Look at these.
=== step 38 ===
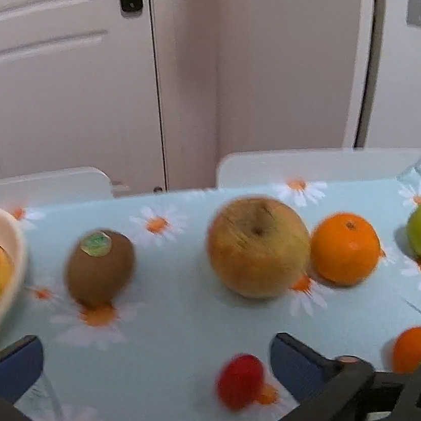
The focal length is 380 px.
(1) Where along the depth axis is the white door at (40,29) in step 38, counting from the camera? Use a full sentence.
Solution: In camera coordinates, the white door at (40,29) in step 38 has a depth of 963 millimeters.
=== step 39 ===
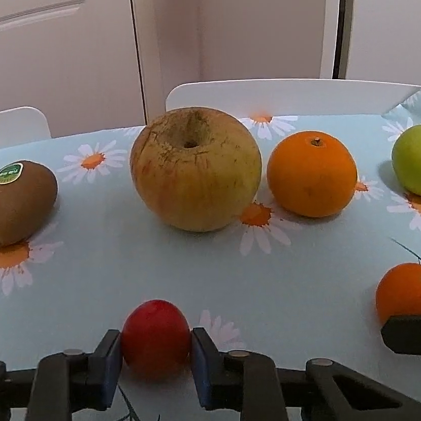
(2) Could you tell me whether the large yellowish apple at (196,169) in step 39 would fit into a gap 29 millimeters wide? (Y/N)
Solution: N
